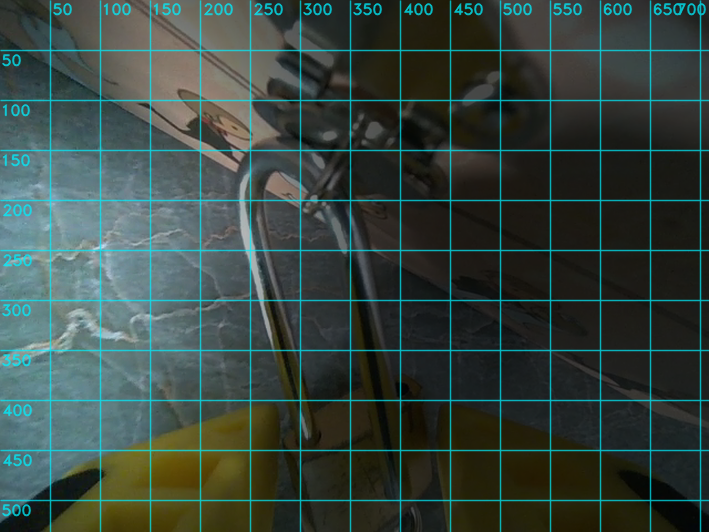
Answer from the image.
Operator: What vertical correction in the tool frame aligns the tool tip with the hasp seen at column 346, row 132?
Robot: 6.5 centimeters up.
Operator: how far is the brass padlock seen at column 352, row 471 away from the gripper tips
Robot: Roughly 1.4 centimeters.
